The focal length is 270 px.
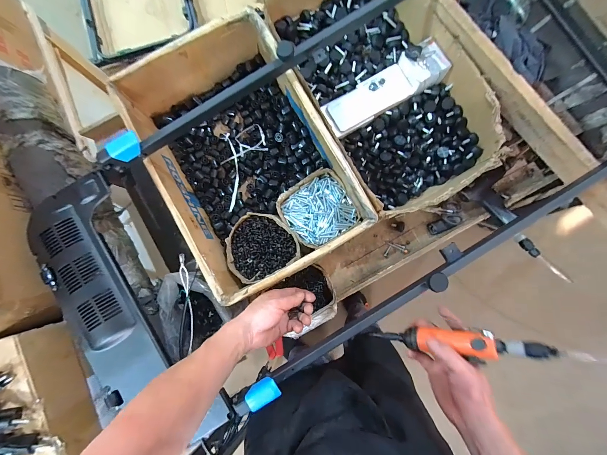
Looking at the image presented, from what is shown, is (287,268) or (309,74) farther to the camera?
(309,74)

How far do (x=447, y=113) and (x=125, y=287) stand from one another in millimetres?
783

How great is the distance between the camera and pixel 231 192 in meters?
0.686

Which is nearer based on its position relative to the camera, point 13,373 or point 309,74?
point 13,373

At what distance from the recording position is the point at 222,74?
2.230ft

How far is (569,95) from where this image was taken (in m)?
0.546

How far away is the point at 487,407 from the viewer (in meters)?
0.394

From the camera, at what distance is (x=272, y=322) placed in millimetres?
485

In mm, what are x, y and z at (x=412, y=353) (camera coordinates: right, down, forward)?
(194, 226, 487)

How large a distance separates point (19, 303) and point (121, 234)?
0.619ft

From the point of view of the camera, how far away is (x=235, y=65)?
0.673 meters

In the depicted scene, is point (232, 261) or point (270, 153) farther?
point (270, 153)

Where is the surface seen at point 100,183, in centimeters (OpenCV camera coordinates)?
(-35.6, -7.8, 48.0)

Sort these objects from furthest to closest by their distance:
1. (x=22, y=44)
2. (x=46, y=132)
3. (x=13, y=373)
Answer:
(x=22, y=44), (x=46, y=132), (x=13, y=373)

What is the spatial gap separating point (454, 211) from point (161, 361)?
0.763m

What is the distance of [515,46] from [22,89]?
1.013 m

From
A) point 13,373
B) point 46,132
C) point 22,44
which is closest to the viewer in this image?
point 13,373

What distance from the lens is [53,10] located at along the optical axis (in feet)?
4.551

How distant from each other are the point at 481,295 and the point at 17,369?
5.946 ft

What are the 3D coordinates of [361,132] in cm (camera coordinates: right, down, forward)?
(13.8, -22.8, 65.1)

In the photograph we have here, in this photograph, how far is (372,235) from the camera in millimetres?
736

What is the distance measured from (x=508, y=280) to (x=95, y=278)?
5.482 feet

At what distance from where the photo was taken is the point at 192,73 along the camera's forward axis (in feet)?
2.093
